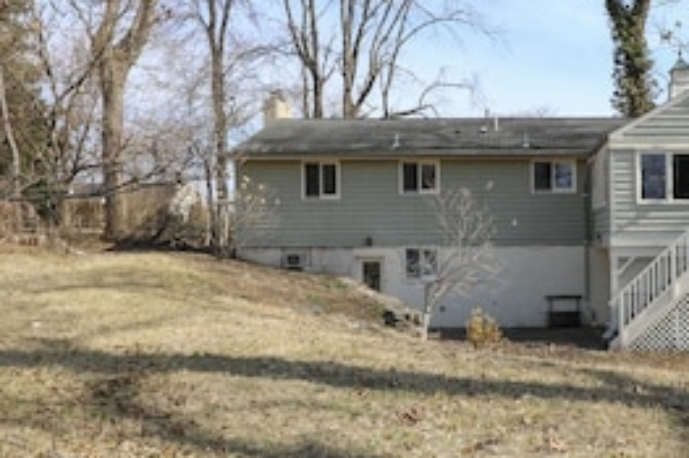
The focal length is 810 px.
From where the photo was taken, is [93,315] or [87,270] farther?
[87,270]

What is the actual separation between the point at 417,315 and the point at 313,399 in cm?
912

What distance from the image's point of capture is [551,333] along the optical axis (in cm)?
1788

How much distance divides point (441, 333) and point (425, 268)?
2.27 meters

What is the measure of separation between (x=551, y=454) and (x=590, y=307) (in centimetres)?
1506

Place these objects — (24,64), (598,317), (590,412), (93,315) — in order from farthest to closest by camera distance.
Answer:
(24,64) > (598,317) > (93,315) > (590,412)

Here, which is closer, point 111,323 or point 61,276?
point 111,323

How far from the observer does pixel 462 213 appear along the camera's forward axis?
18.5 meters

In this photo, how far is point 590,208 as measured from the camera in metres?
19.3

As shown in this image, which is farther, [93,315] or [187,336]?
[93,315]

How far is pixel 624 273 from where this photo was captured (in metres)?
16.7

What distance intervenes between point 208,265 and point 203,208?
4.94 m

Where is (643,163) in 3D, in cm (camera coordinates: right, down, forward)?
(625, -138, 1617)

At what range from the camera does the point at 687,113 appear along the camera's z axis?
16036mm

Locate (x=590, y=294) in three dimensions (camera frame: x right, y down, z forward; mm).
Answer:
(6075, 1622, 19199)

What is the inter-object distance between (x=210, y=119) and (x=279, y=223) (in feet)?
17.8

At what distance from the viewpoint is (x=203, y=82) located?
27.4m

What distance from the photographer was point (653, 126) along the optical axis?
16.1 m

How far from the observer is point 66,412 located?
571 cm

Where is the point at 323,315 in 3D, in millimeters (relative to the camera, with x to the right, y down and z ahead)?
(-255, 1418, 13537)

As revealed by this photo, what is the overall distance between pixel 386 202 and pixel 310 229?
200cm

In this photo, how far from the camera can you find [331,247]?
67.8ft

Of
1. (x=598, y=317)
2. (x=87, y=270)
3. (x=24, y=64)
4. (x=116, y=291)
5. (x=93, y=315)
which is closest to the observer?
(x=93, y=315)
